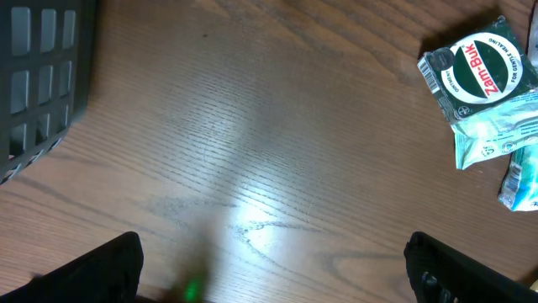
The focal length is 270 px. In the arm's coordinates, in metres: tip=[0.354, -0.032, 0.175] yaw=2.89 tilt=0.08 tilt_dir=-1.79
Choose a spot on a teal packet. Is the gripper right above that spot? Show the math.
Teal packet: at (518, 196)
Spot straight below the gripper: (270, 118)
Error right in the picture ≈ 0.243 m
Error up in the picture ≈ -0.068 m
Picture right, in the arm's axes = (cos(yaw), sin(yaw)) = (cos(2.89), sin(2.89)) = (-0.969, 0.249)
Picture up, in the arm's axes = (-sin(yaw), cos(yaw)) = (-0.249, -0.969)
Move = error right × picture right + error up × picture up = 0.243 × (-0.969, 0.249) + (-0.068) × (-0.249, -0.969) = (-0.219, 0.126) m
Target = tip + move = (0.354, -0.032) + (-0.219, 0.126) = (0.135, 0.094) m
Distance to move = √((-0.219)² + 0.126²) = 0.253 m
Lined up (within 0.02 m)? 0.253 ≥ 0.02, so no
